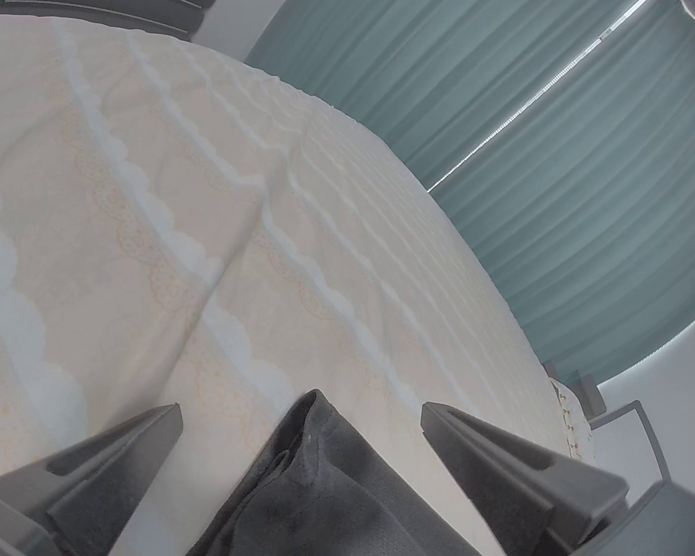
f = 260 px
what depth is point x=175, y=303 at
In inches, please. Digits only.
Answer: 3.5
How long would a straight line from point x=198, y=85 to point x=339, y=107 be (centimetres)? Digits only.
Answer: 156.6
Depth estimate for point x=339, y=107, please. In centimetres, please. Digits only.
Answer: 149.6
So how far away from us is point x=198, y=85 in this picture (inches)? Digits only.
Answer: 8.0
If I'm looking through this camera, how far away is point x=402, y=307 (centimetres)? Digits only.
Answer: 24.5
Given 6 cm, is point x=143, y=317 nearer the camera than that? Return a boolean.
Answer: false
